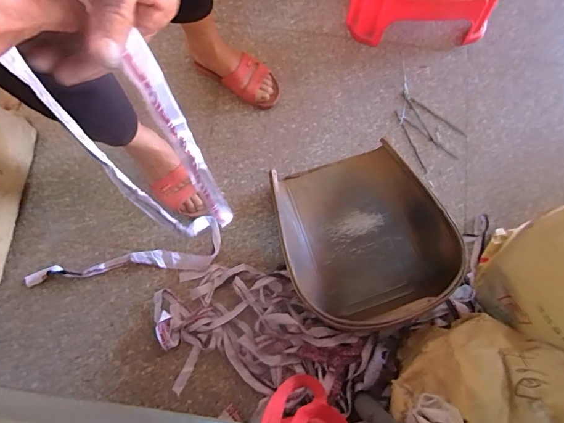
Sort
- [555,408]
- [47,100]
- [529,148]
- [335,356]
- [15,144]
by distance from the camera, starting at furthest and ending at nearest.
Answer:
[529,148] → [15,144] → [335,356] → [555,408] → [47,100]

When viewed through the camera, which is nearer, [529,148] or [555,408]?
[555,408]

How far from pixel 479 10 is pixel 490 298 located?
642mm

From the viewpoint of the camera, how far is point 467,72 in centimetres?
91.8

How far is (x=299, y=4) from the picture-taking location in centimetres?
96.7

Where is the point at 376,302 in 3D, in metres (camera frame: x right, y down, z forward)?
(0.201, 0.193, 0.770)

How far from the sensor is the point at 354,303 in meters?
0.768

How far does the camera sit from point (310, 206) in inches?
31.95

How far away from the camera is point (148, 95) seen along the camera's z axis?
0.901ft

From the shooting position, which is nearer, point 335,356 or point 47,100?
point 47,100

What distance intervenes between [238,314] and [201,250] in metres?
0.156

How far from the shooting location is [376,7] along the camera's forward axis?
0.859 m

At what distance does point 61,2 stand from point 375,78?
0.796 meters

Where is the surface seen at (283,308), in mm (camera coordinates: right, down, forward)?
(4, 197, 747)

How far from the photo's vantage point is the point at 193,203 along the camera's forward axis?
0.802m

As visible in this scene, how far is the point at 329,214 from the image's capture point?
811mm

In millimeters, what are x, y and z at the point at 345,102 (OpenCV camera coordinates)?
(156, -266, 888)

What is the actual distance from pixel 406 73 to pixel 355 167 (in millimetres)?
295

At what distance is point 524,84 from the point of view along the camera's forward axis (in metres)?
0.906

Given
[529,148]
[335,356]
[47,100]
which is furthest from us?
[529,148]

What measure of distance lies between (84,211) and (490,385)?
2.755ft

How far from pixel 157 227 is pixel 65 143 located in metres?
0.311

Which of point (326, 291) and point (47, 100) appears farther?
point (326, 291)
